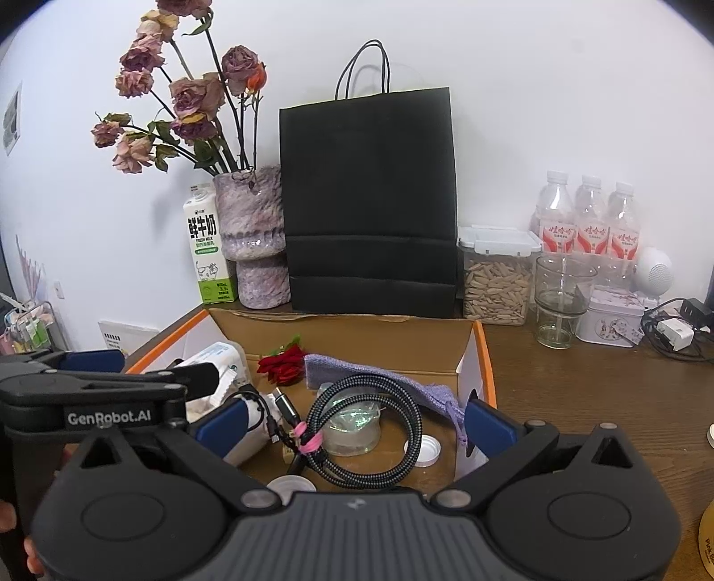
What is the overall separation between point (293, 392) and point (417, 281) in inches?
8.90

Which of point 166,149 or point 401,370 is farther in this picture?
point 166,149

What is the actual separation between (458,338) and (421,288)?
0.137 m

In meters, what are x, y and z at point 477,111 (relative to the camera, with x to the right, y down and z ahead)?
(0.185, -0.329, 0.416)

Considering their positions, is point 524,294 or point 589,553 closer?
point 589,553

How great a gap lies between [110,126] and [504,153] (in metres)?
0.686

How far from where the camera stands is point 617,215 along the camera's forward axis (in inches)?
15.04

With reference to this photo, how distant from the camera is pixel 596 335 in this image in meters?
0.381

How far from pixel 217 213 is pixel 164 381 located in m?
0.496

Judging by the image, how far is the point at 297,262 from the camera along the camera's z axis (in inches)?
19.77

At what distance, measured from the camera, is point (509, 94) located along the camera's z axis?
0.385m

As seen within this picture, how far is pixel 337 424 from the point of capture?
0.817 ft

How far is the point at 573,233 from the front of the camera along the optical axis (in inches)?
16.02

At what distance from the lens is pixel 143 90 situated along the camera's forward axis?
0.363 meters

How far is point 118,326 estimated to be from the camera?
96.0cm

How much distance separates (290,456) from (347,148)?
0.382m

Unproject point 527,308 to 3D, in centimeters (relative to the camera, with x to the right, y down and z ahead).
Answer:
(24.4, -2.1, 43.5)

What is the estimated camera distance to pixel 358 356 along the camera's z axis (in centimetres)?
37.8

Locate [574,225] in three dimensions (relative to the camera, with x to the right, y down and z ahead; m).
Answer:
(0.324, -0.145, 0.405)

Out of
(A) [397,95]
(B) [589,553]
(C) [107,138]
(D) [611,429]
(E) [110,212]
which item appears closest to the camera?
(B) [589,553]

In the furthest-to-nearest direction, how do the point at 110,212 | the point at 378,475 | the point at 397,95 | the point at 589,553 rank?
1. the point at 110,212
2. the point at 397,95
3. the point at 378,475
4. the point at 589,553

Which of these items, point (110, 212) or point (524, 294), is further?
point (110, 212)

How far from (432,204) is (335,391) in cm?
27.6
